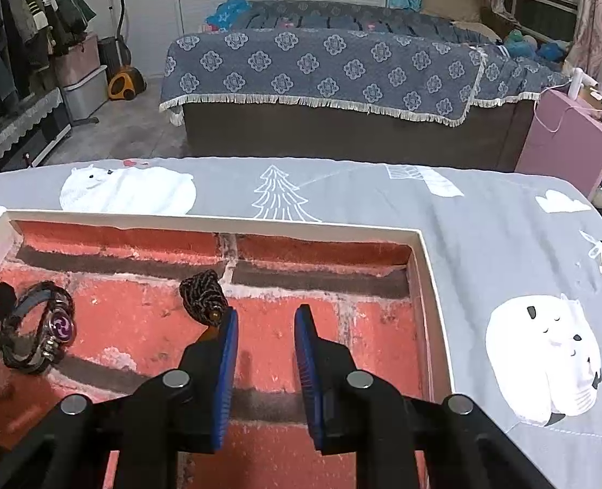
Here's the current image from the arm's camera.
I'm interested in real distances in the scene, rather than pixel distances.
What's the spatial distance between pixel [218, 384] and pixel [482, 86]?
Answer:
~154.6 cm
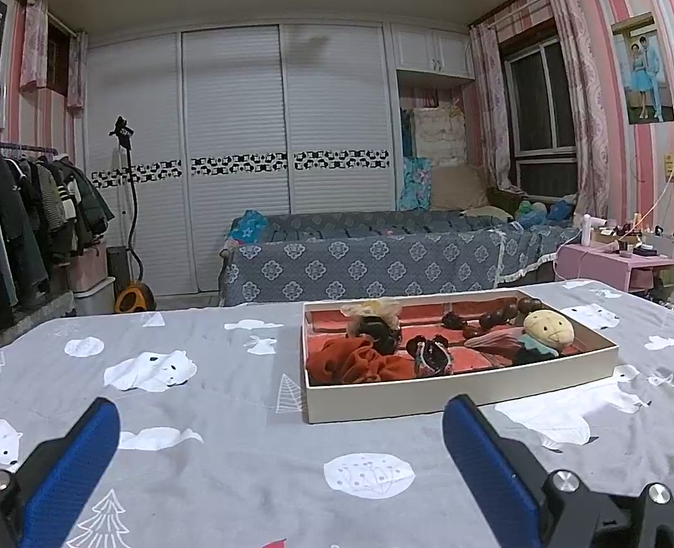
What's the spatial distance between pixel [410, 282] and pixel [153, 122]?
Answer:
~287.6 cm
